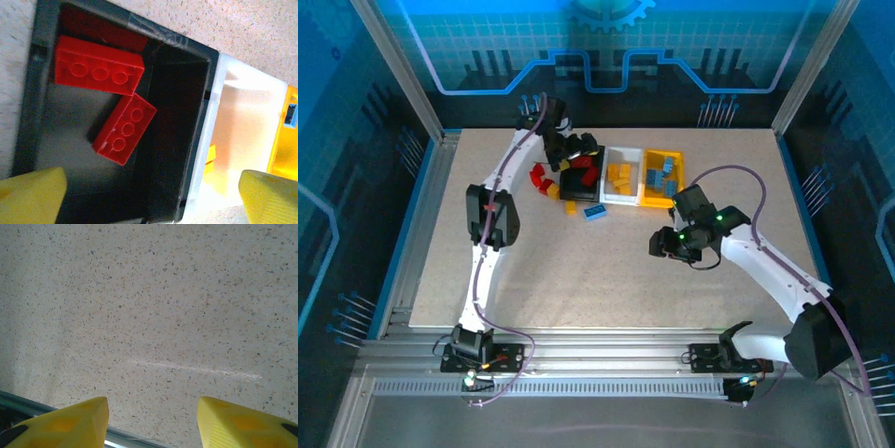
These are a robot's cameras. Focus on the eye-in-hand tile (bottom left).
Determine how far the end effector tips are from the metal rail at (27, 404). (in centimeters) 40.0
